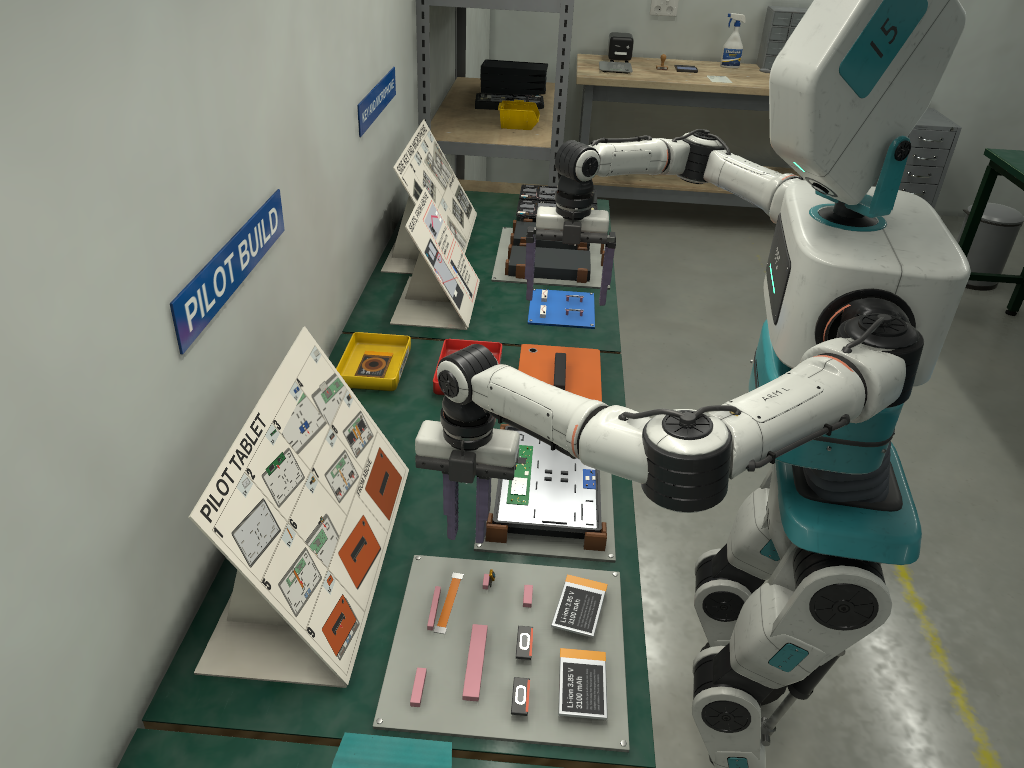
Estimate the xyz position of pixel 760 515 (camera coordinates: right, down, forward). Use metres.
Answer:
(0.470, 0.249, 1.521)

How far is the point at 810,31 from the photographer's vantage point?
92.1 cm

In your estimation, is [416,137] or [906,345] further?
[416,137]

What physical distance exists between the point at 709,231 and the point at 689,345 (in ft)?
4.416

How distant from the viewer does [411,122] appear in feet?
7.788

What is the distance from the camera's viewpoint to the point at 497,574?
1.147 metres

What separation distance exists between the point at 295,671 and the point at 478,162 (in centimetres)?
378.4

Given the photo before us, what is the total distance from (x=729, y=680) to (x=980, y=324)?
299.1 centimetres

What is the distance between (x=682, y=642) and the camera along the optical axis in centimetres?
208.8

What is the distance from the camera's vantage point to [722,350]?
3.381 meters

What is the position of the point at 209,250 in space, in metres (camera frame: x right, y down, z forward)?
(-0.392, -0.173, 1.042)

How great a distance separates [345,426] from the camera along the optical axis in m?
1.202

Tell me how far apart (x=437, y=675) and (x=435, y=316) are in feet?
3.117

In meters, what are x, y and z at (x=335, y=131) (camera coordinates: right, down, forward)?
(-0.348, -0.497, 1.582)

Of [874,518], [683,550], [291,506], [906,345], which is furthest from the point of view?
[683,550]

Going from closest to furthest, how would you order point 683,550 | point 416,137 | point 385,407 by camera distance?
point 385,407, point 416,137, point 683,550

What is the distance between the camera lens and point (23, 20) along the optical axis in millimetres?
654

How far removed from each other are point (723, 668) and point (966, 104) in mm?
4343

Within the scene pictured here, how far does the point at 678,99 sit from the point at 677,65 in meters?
0.347

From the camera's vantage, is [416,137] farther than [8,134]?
Yes

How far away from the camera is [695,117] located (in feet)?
15.350

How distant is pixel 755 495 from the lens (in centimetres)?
157.7
